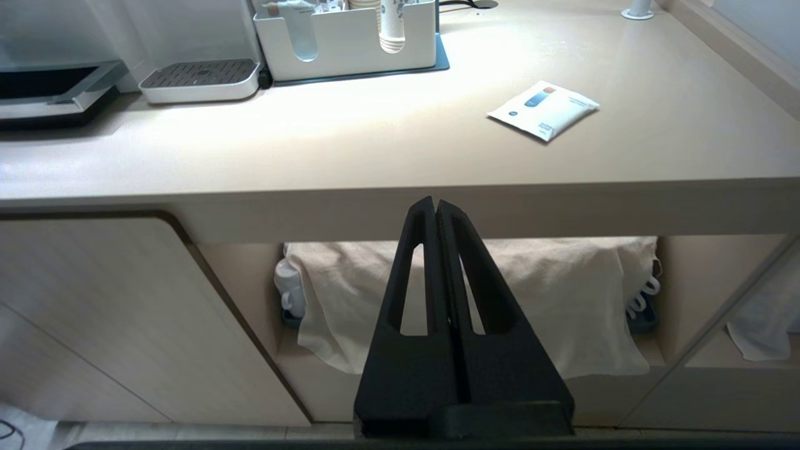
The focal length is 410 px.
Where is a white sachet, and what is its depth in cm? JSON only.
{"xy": [548, 107], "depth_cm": 56.5}
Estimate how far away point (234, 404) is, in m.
1.032
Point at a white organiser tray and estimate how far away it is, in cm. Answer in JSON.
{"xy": [351, 54], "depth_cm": 66.1}
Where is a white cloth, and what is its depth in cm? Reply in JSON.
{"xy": [576, 279], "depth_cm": 77.0}
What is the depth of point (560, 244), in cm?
77.4
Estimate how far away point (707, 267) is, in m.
0.681
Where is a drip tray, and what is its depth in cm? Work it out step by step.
Position in the image: (201, 80)
Edge pixels: (139, 85), (258, 78)
Span in the image = √((258 - 139)² + (85 - 78)²) = 119 px
True span ≈ 19.4 cm
Depth = focal length × true span / span in the image = 410 × 19.4 / 119 = 66.8 cm
